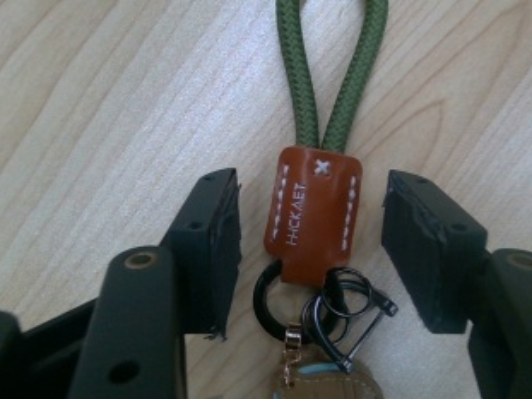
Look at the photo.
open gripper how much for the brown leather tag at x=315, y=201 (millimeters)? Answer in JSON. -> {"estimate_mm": 24}
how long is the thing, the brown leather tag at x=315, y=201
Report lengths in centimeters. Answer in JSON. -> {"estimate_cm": 3.9}
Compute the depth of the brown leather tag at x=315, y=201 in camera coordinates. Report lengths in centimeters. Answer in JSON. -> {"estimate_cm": 10.6}
